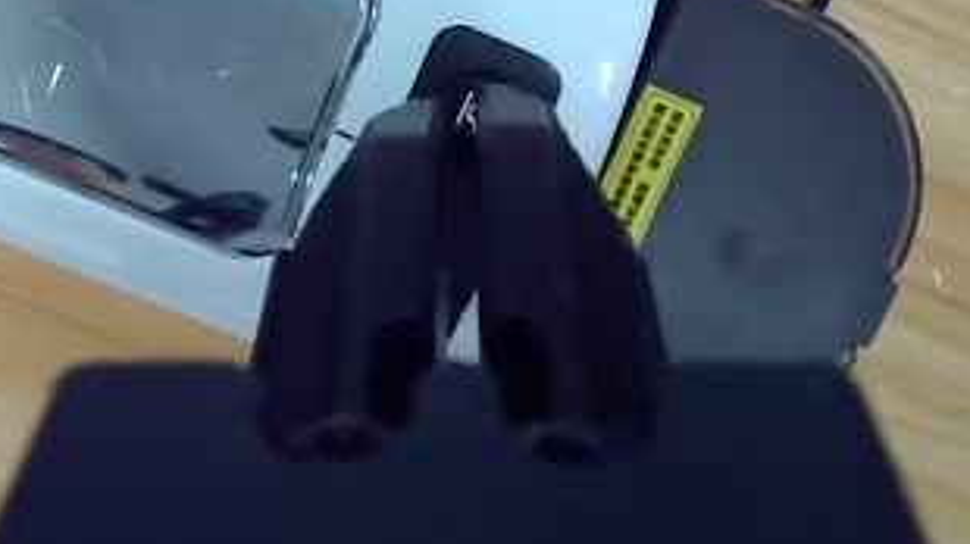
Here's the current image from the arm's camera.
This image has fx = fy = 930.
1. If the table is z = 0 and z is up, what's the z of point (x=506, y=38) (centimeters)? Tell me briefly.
It's 21.7 cm up.
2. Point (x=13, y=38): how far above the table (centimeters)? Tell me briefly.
It's 22.0 cm up.
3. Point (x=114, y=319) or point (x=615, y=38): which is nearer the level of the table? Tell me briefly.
Point (x=114, y=319) is lower.
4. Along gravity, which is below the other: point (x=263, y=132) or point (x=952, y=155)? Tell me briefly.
It's point (x=952, y=155).
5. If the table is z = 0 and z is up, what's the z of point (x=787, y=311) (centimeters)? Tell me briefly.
It's 16.7 cm up.
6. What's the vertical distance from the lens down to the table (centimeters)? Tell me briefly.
The camera is at 35.6 cm.
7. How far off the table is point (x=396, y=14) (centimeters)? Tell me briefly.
Its height is 21.8 cm.
